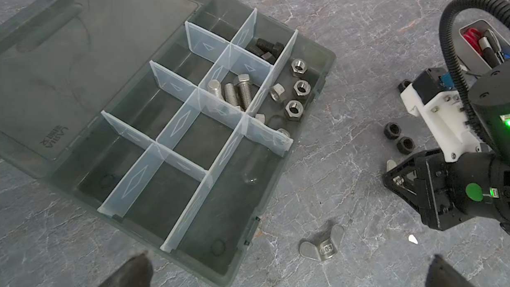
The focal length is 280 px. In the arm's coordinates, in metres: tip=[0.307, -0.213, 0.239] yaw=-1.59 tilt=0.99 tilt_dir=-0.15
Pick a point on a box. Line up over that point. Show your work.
Box: pixel (238, 253)
Where the gripper would land: (240, 274)
Error right in the picture ≈ -0.005 m
Error up in the picture ≈ 0.017 m
Picture right, in the arm's axes = (cos(yaw), sin(yaw)) = (cos(-1.59), sin(-1.59)) = (-0.019, -1.000)
Picture up, in the arm's axes = (-sin(yaw), cos(yaw)) = (1.000, -0.019)
Move = error right × picture right + error up × picture up = -0.005 × (-0.019, -1.000) + 0.017 × (1.000, -0.019) = (0.017, 0.005) m
Goal = tip + move = (0.307, -0.213) + (0.017, 0.005) = (0.324, -0.208) m
Length of the move = √(0.017² + 0.005²) = 0.018 m
Lined up before the move (within 0.02 m)? 0.018 < 0.02, so yes
